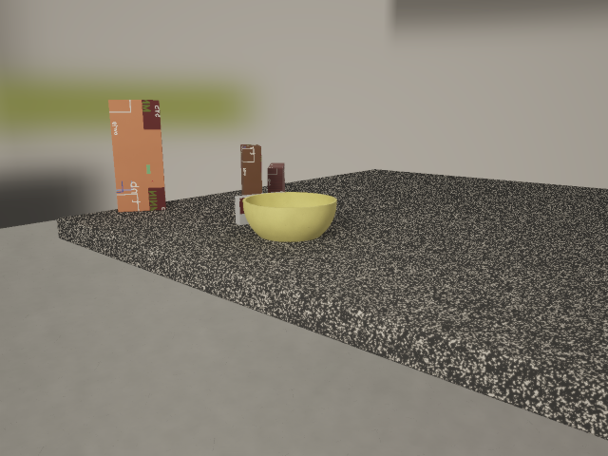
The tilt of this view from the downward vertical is 77 degrees.
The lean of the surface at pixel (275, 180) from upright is 0 degrees.
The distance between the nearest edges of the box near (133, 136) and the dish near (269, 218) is 18.6 cm.
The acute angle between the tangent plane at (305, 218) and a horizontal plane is 80 degrees.
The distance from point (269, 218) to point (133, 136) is 29.1 cm.
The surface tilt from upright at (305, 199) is 5 degrees.
